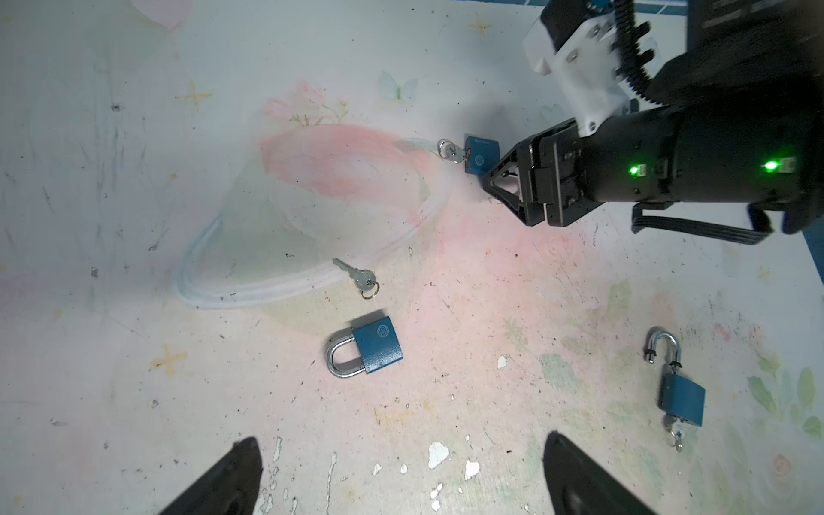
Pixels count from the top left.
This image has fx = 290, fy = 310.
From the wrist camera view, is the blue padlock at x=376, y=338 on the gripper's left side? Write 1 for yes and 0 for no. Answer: 1
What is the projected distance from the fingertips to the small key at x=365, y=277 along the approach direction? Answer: About 18.0 centimeters
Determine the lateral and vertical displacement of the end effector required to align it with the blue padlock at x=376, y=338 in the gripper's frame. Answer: Left by 1.9 centimeters, then down by 6.4 centimeters
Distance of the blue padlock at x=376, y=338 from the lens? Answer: About 24.7 centimeters
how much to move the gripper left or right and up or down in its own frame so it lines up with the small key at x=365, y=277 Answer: Left by 3.1 centimeters, then down by 3.0 centimeters
